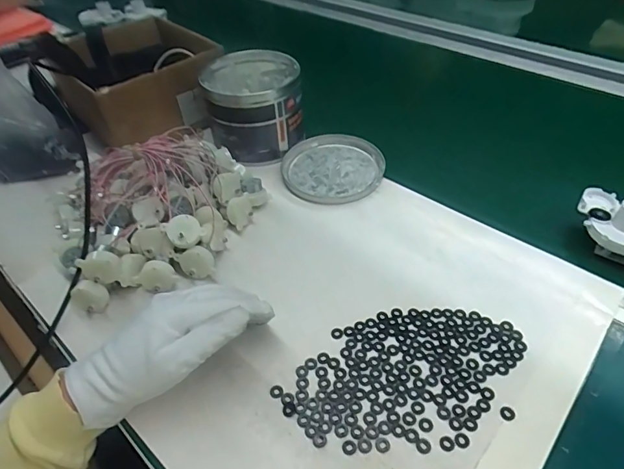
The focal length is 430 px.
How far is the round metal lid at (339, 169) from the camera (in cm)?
57.3
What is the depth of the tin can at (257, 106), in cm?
61.2
